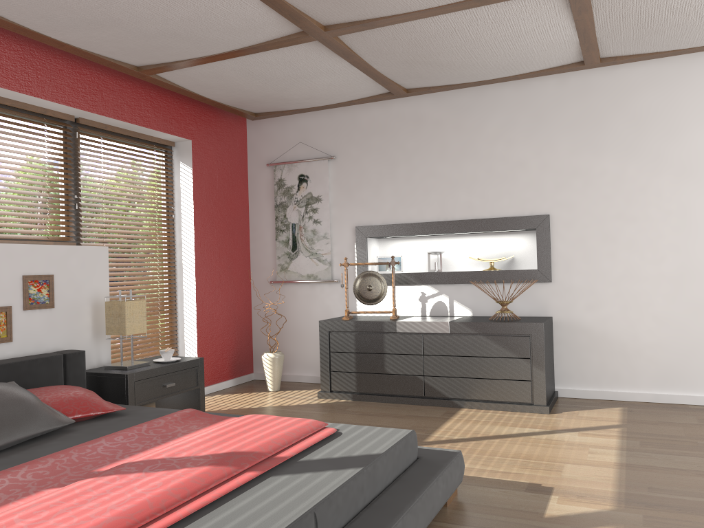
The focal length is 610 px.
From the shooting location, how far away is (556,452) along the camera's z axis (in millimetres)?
3219

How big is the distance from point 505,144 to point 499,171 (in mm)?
211

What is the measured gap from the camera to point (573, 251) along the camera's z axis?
453 cm

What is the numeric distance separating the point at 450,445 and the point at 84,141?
321cm

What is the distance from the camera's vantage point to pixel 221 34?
135 inches

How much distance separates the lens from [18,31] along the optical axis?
3.35 meters

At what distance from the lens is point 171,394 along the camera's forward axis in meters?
3.91

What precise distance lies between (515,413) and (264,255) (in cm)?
270

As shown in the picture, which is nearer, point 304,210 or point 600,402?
point 600,402

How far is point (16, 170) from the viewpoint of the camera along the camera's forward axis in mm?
3830

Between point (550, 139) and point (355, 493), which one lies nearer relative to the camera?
point (355, 493)

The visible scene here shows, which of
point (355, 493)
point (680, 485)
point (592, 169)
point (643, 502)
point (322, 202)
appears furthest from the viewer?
point (322, 202)

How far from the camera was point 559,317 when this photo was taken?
15.0 ft

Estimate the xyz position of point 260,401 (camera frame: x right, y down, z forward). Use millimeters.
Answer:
(-709, 1065, 4708)

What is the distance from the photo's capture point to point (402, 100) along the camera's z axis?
5.08 meters

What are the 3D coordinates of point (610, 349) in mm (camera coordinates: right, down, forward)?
(1877, 621, 4422)

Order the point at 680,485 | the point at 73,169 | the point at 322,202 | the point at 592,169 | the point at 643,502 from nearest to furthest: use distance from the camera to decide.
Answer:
the point at 643,502, the point at 680,485, the point at 73,169, the point at 592,169, the point at 322,202

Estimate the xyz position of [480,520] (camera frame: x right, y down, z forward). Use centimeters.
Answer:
(50, 101, 239)

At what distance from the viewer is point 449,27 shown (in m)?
3.44

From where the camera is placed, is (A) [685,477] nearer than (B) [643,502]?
No

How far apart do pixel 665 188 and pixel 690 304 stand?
83cm

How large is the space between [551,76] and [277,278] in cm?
285

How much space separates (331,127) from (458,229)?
4.83 feet
